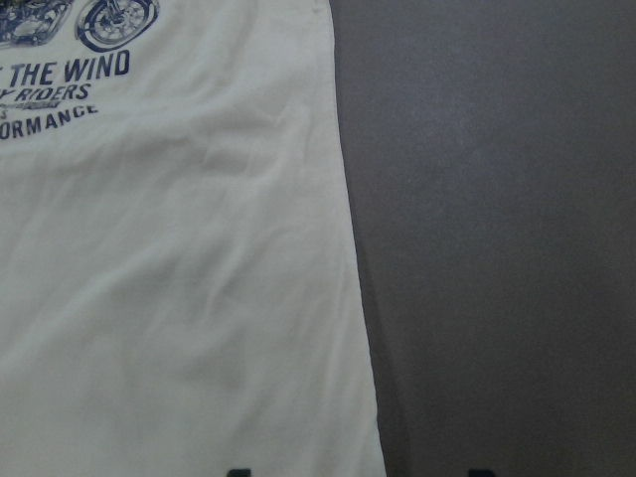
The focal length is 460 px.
The scene depth at the point at column 207, row 21 is 26.7 centimeters.
The distance separating the point at column 120, row 236 and the point at column 490, row 137 is roughly 17.8 centimeters.
The point at column 561, row 340 is at a depth of 17.7 centimeters.
Looking through the camera, the point at column 279, row 151 is about 22.4 centimeters away.
From the viewpoint of this photo, the point at column 171, row 434 is 17.4 centimeters away.
Measured from the camera, the point at column 490, row 137 is 21.7 centimeters away.
The point at column 207, row 21 and the point at column 561, row 340 sit about 24.6 centimeters from each other.
